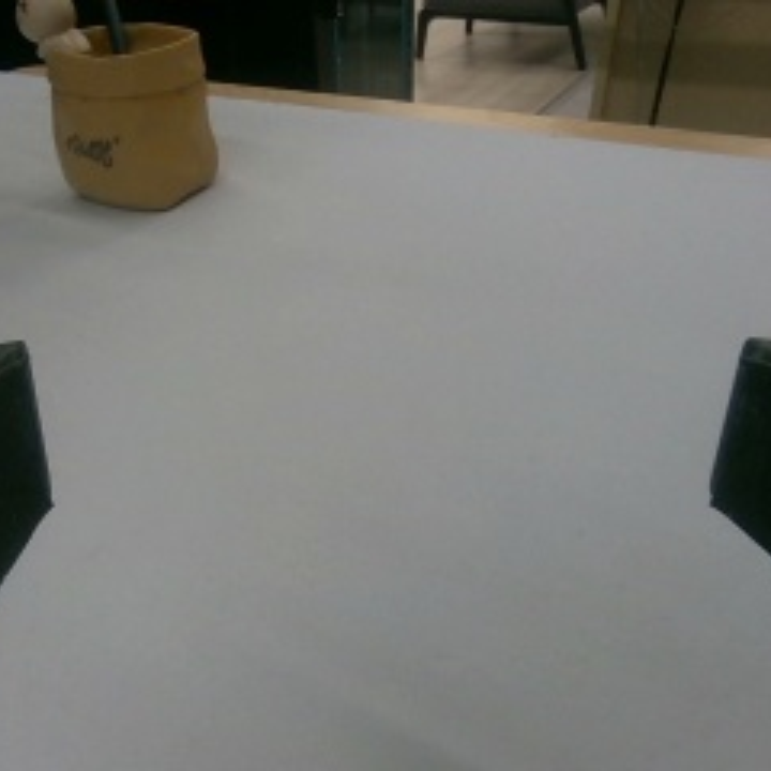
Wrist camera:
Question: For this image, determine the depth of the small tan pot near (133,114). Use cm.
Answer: 33.6 cm

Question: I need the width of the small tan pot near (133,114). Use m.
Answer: 0.076 m

